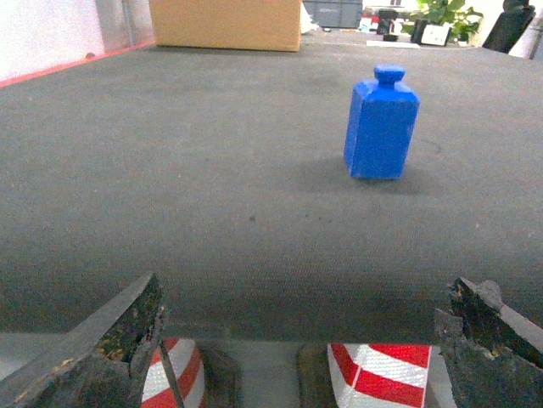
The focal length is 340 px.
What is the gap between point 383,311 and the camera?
213 millimetres

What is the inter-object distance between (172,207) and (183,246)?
0.144ft

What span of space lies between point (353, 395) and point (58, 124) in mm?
730

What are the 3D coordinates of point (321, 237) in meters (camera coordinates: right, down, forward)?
(0.029, 0.017, 0.234)

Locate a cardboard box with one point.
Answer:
[225,24]

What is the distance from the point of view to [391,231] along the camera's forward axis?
9.40 inches

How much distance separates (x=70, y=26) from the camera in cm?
80.7

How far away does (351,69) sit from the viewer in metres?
0.813

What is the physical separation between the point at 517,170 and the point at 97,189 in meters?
0.379

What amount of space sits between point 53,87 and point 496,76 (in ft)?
3.101

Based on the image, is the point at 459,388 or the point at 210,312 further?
the point at 210,312

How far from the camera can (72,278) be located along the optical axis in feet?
0.702

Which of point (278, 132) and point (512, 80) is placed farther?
point (512, 80)

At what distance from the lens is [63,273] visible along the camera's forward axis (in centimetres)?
21.5

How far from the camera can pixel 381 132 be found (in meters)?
0.277

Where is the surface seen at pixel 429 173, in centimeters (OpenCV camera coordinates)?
(13.8, -3.6, 31.3)

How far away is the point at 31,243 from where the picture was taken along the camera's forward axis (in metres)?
0.225

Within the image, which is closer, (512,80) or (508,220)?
(508,220)
